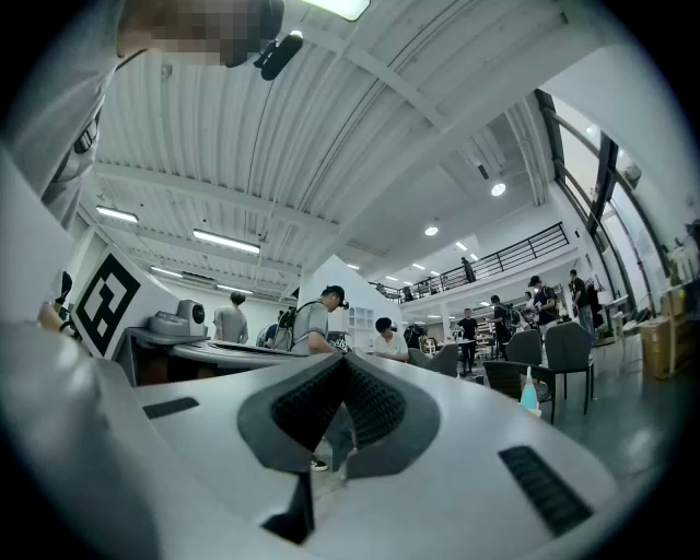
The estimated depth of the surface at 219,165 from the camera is 1.4 m.
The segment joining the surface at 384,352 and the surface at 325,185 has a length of 2.3 m.
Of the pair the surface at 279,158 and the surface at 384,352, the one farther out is the surface at 384,352.
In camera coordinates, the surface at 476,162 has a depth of 3.1 m.
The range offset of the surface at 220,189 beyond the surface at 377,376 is 1.6 m.
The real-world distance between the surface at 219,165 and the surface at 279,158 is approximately 0.8 m.
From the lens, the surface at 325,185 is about 1.9 m away.
